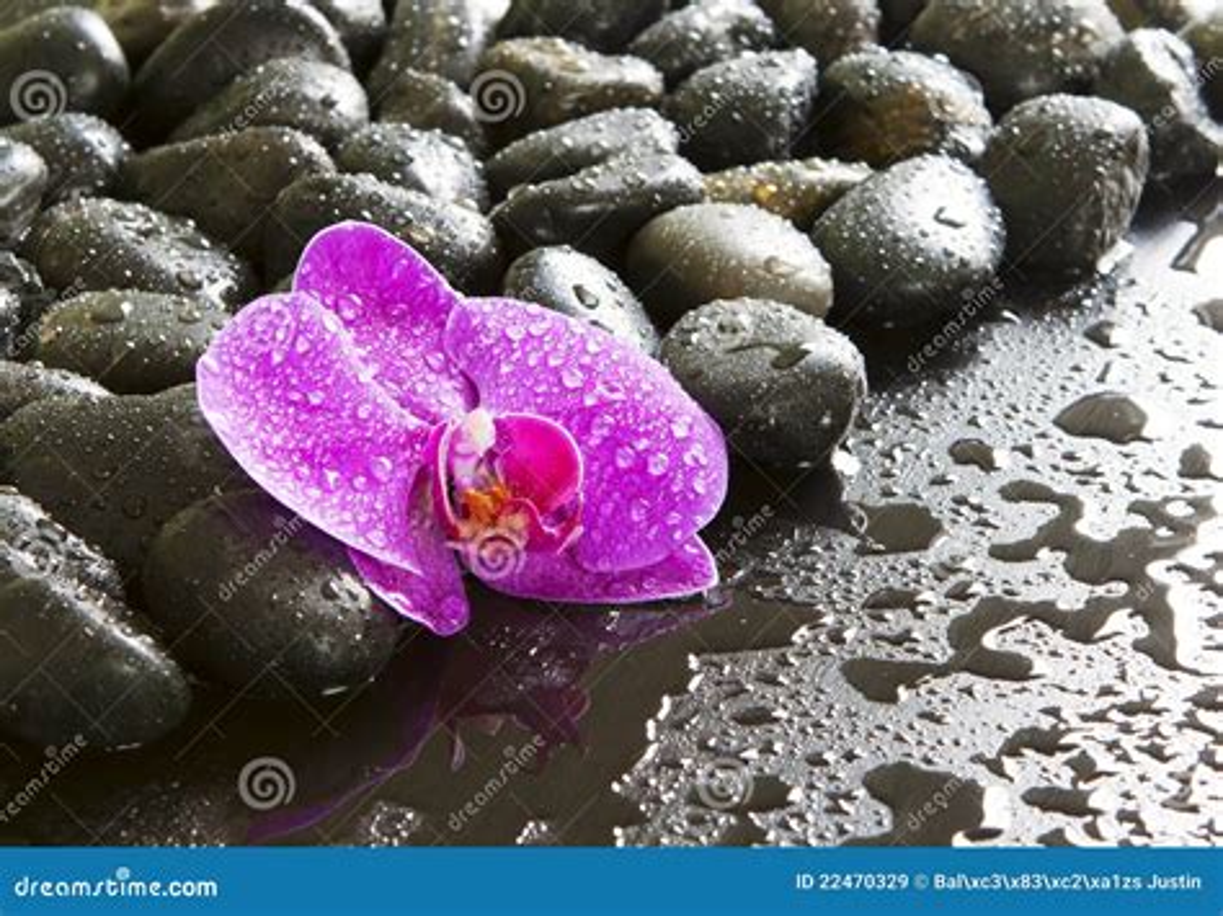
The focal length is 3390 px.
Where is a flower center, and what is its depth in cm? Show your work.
Pixel: (507, 483)
Edge pixels: (434, 450), (579, 519)
Span in pixels = √((579 - 434)² + (519 - 450)²) = 161 px
Actual span ≈ 2.5 cm
Distance from the camera = focal length × actual span / span in pixels = 3390 × 2.5 / 161 = 52.6 cm
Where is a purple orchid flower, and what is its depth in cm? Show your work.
Pixel: (463, 434)
Edge pixels: (220, 336), (715, 568)
Span in pixels = √((715 - 220)² + (568 - 336)²) = 547 px
Actual span ≈ 8.6 cm
Distance from the camera = focal length × actual span / span in pixels = 3390 × 8.6 / 547 = 53.3 cm
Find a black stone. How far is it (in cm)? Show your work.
Pixel: (264, 599)
Edge pixels: (153, 543), (383, 664)
Span in pixels = √((383 - 153)² + (664 - 543)²) = 260 px
Actual span ≈ 3.9 cm
Distance from the camera = focal length × actual span / span in pixels = 3390 × 3.9 / 260 = 50.9 cm
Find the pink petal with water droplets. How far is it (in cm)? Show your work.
Pixel: (605, 424)
Edge pixels: (481, 300), (700, 527)
Span in pixels = √((700 - 481)² + (527 - 300)²) = 315 px
Actual span ≈ 5.0 cm
Distance from the camera = focal length × actual span / span in pixels = 3390 × 5.0 / 315 = 53.8 cm
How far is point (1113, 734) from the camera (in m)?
0.51
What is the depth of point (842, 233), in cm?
59.6
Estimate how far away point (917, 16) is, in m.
0.68
